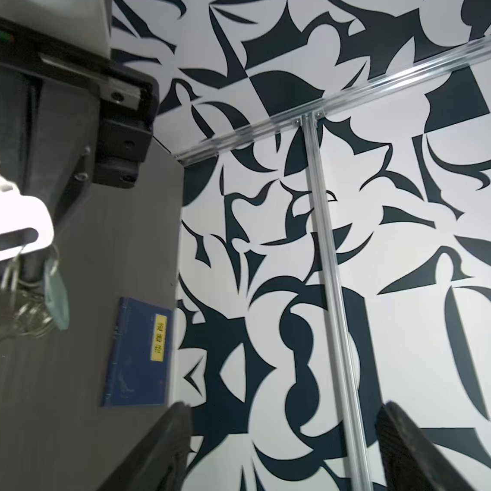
**The gripper needs to line up with the key at column 4, row 212; what side-to-side move does that take?
(A) right 11 cm (B) left 11 cm**
(B) left 11 cm

**From the end effector's own viewpoint, up or down to point at the key at column 4, row 212?
(A) up (B) down**
(A) up

**How far should the end effector advance along its axis to be level with the key at column 4, row 212?
(A) 23 cm (B) 8 cm (C) 4 cm (D) 13 cm**
(C) 4 cm

